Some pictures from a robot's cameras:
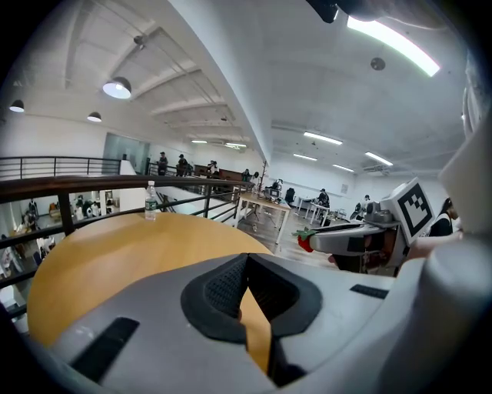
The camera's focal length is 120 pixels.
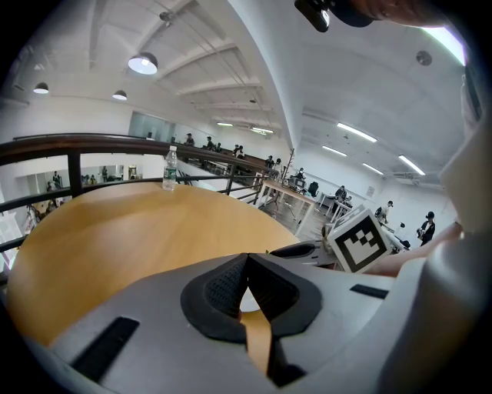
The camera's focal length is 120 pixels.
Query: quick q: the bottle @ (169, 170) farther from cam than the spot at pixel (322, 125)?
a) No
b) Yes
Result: a
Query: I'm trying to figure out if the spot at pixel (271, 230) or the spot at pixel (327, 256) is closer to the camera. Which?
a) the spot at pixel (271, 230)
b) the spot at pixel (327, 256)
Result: b
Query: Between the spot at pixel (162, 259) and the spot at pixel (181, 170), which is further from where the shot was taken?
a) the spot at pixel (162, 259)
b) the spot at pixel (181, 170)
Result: b
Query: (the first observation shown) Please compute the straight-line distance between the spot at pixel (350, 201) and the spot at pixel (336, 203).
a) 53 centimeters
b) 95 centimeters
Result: b
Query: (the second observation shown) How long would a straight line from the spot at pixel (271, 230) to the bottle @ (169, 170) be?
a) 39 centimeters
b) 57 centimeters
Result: b
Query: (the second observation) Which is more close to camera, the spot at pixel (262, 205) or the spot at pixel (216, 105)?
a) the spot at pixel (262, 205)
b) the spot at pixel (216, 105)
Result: a
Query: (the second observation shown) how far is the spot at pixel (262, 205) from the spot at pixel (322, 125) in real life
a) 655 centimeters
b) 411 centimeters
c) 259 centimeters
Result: b
